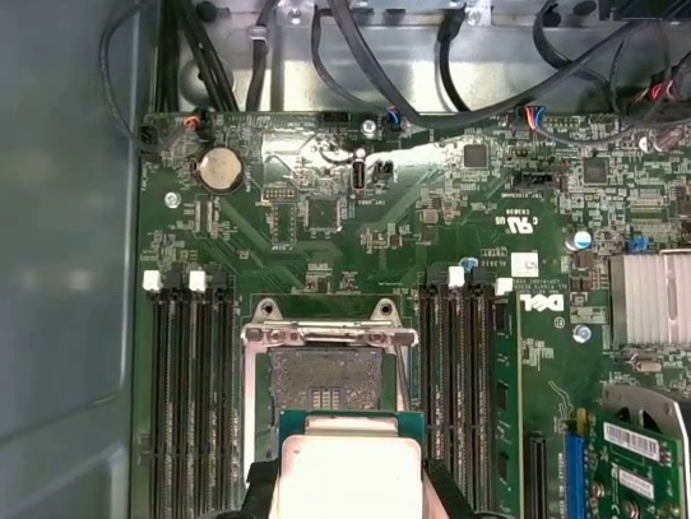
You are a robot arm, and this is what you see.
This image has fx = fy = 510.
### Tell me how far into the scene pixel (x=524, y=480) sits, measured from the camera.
About 22.9 cm from the camera.

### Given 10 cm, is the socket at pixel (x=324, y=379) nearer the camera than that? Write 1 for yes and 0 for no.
0

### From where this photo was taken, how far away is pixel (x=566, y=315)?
Around 24.3 cm.

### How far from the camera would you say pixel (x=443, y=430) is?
23.2 cm from the camera.

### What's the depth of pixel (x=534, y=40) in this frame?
Around 24.6 cm.

